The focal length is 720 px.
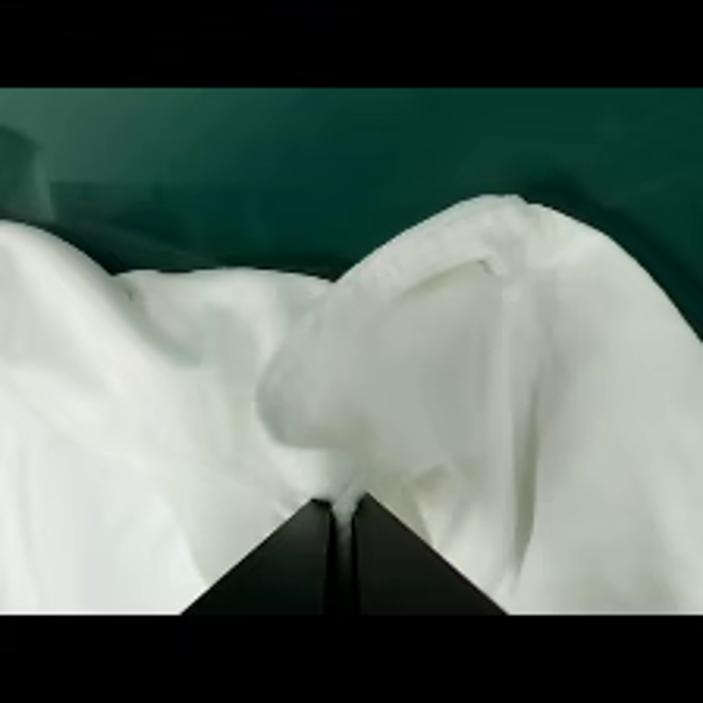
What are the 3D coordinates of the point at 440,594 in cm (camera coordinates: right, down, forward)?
(2.1, 3.1, 11.0)

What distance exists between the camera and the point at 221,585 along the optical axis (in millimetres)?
116

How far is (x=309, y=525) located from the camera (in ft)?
0.460

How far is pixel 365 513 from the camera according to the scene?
146 mm

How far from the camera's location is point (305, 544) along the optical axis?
13.1 cm

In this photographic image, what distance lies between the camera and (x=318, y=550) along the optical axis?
5.09 inches

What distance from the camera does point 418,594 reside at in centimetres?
11.0

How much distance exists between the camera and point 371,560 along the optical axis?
0.407 ft

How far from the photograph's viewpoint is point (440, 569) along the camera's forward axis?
0.119 meters

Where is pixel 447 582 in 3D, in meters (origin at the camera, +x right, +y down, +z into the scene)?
(0.023, 0.030, 0.114)

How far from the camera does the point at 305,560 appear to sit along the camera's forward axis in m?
0.125

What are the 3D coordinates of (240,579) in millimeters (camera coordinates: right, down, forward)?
(-11, 31, 118)
